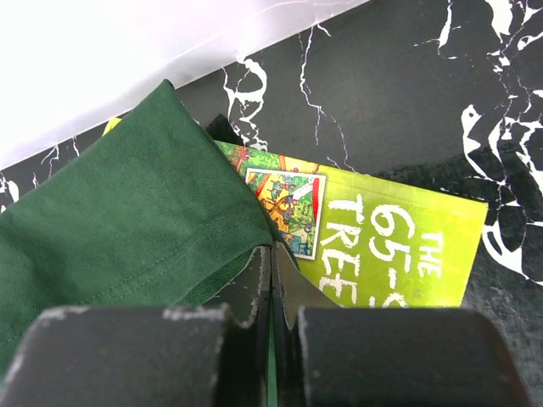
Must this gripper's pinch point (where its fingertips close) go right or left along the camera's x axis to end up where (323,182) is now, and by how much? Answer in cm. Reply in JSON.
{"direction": "right", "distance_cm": 2.3}

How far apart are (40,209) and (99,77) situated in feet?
0.262

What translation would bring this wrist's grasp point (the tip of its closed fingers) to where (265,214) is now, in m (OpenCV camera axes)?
(-0.003, -0.016, 0.007)

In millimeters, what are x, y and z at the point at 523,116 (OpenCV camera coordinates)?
(111, -40, 146)

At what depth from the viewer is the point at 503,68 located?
0.149 metres

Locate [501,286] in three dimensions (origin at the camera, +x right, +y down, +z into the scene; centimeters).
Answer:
(10.2, 3.5, 14.7)

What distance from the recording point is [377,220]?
14.0 centimetres

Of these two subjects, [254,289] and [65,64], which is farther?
[65,64]

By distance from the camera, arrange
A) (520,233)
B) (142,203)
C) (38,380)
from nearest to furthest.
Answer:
(38,380) → (520,233) → (142,203)

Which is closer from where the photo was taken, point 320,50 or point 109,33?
point 109,33

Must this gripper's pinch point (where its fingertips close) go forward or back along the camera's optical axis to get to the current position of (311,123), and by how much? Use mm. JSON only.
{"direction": "forward", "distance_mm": 27}

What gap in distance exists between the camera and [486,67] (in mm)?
152

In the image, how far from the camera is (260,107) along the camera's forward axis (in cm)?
18.6

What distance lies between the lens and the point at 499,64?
150 millimetres

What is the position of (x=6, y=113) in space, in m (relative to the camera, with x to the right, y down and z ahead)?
(-0.151, -0.053, 0.184)

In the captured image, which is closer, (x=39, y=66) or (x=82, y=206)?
(x=39, y=66)

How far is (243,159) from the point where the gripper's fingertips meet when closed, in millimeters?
46

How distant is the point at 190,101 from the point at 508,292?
19.4 cm

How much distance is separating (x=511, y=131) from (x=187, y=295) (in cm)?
16.8

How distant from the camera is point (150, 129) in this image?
6.74 inches

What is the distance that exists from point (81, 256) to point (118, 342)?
0.173 meters

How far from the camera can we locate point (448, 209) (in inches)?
5.22

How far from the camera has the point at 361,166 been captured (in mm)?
168

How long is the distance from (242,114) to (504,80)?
0.129 meters

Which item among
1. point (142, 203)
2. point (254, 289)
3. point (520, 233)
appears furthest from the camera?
point (142, 203)

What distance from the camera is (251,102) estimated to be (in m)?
0.188

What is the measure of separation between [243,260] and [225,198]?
0.101ft
